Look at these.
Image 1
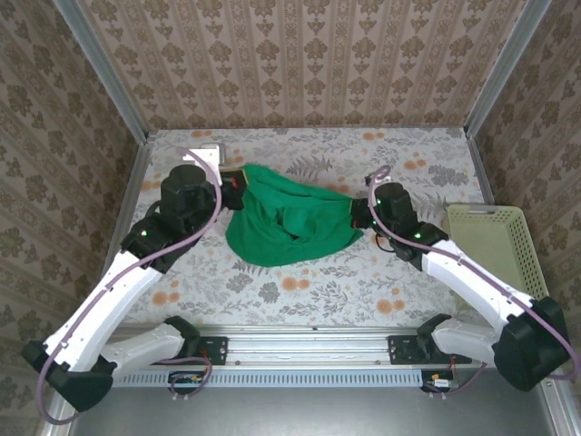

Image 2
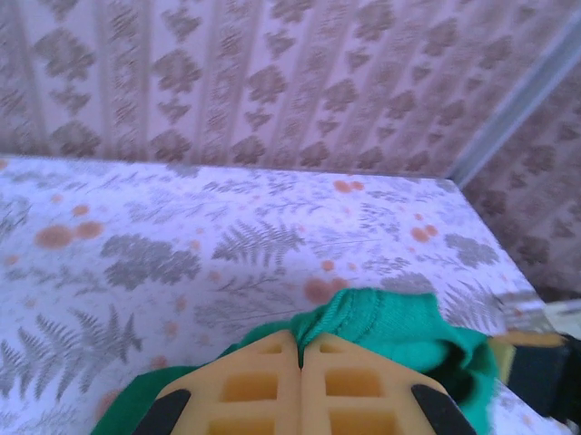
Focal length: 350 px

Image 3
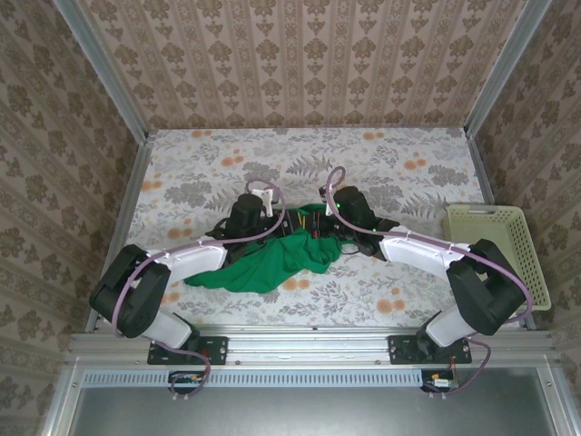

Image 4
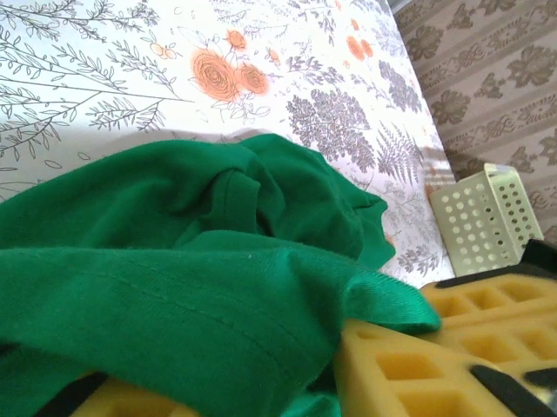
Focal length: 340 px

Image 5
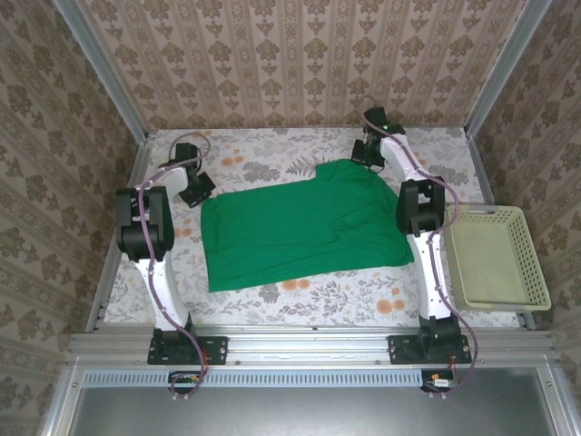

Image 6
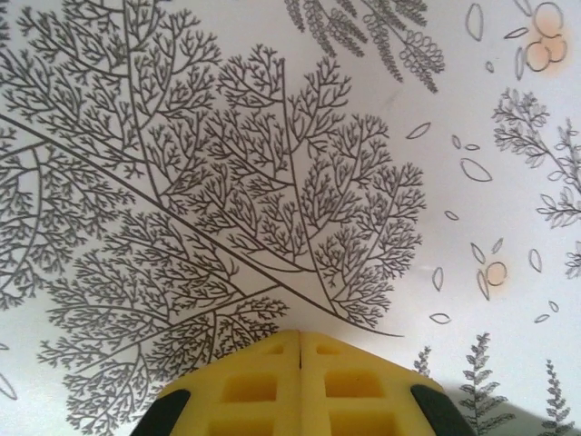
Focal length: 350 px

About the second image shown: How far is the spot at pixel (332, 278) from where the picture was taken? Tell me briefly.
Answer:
The spot at pixel (332, 278) sits about 55.9cm away.
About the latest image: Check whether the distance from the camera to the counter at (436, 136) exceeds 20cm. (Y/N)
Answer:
N.
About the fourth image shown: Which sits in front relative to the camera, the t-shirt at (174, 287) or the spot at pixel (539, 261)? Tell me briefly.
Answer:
The t-shirt at (174, 287) is the nearer one.
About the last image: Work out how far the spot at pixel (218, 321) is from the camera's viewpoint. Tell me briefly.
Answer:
8.9cm.
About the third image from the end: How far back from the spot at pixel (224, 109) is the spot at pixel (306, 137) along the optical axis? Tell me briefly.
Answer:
Looks like 6.3cm.
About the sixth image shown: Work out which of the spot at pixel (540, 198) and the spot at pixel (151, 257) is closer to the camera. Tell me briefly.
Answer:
That's the spot at pixel (151, 257).
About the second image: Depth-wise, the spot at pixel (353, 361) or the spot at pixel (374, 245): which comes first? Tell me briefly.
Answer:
The spot at pixel (353, 361) is closer to the camera.
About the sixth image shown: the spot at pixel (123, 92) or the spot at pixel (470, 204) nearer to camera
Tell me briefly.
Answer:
The spot at pixel (123, 92) is nearer.
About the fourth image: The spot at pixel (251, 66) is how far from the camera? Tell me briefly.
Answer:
It's about 30.1cm away.
